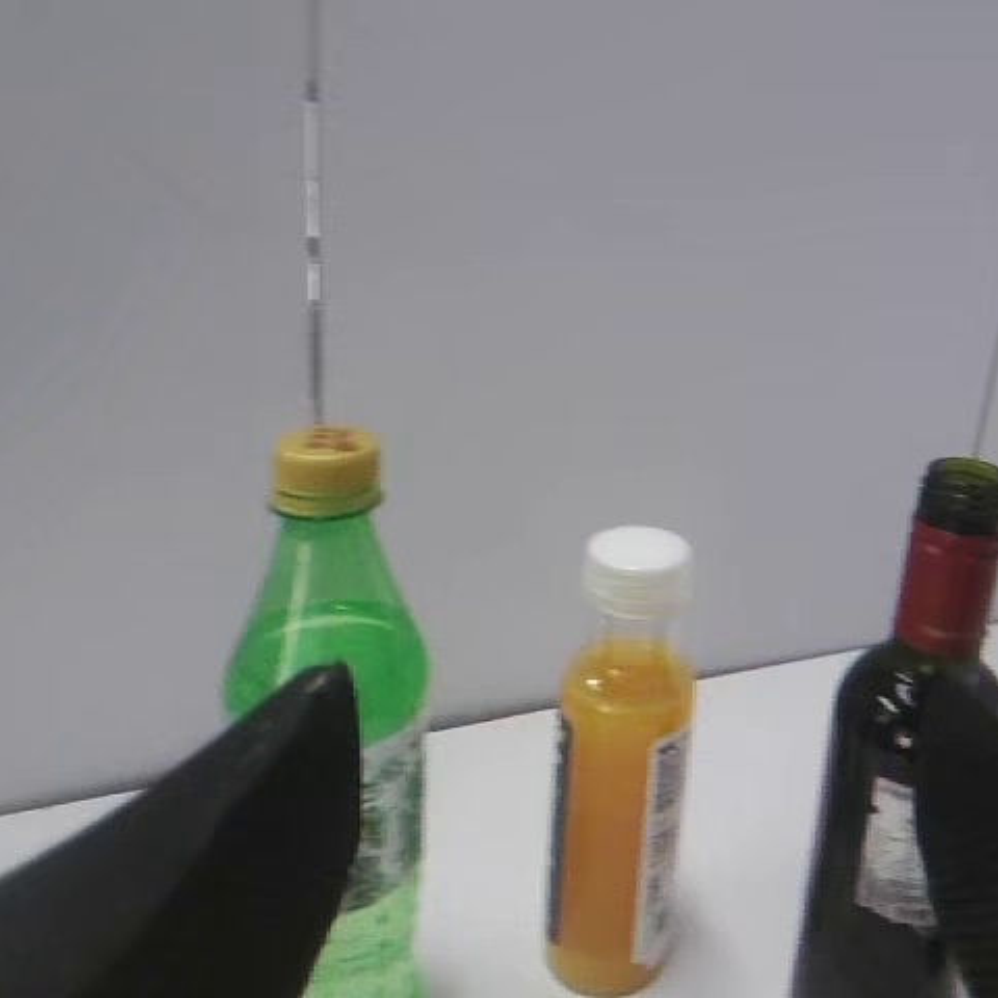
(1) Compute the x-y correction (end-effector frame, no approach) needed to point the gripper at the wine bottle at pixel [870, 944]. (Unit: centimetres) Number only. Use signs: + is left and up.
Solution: (-8.1, -19.6)
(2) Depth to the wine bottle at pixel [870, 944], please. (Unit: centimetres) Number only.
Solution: 34.3
